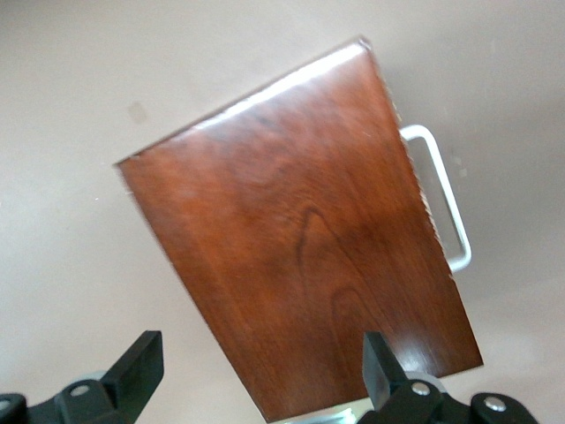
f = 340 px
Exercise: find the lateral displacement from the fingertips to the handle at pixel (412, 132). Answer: To be in line with the handle at pixel (412, 132), the fingertips should slide 0.191 m to the right.
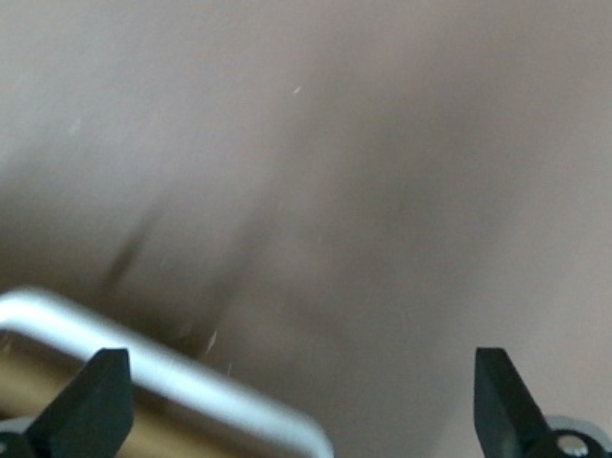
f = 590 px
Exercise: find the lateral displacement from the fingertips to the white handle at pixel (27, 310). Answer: To be in line with the white handle at pixel (27, 310), the fingertips should slide 0.136 m to the left.
